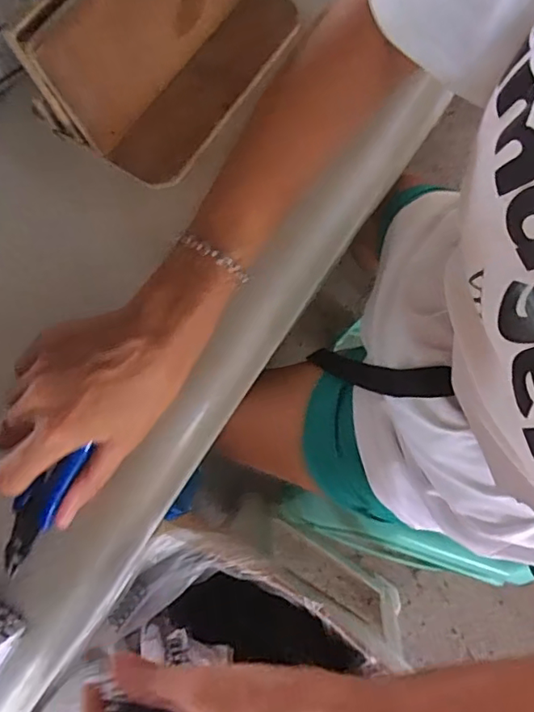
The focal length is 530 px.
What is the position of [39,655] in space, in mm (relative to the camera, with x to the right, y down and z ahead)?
(-129, 168, 337)

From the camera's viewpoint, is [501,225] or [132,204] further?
[132,204]

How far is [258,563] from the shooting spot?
43.2 cm

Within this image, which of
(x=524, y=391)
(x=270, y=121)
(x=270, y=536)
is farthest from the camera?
(x=270, y=536)

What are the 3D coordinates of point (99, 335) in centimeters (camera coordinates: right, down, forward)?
(-9.6, -1.4, 31.4)

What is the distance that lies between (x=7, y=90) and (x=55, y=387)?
0.26 m

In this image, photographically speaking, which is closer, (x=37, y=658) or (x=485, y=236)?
(x=485, y=236)

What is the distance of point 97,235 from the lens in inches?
15.60

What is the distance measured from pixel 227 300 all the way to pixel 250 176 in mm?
76

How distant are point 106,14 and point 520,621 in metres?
1.22

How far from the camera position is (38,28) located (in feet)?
0.94

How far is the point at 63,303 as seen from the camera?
39.9 centimetres

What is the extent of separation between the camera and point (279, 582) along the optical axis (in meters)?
0.42

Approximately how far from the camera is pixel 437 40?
27.1 centimetres

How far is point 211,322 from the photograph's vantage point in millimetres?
328

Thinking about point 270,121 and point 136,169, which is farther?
point 136,169

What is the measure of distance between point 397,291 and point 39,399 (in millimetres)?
295

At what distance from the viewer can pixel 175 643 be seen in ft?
1.44

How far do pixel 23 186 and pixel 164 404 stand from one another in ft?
0.69

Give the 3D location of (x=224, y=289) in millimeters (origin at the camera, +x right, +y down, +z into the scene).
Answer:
(-25, -41, 320)

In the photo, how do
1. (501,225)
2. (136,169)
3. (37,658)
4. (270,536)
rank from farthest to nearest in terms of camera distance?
1. (270,536)
2. (136,169)
3. (37,658)
4. (501,225)

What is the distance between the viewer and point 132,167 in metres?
0.38

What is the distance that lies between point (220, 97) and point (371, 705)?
0.40 metres
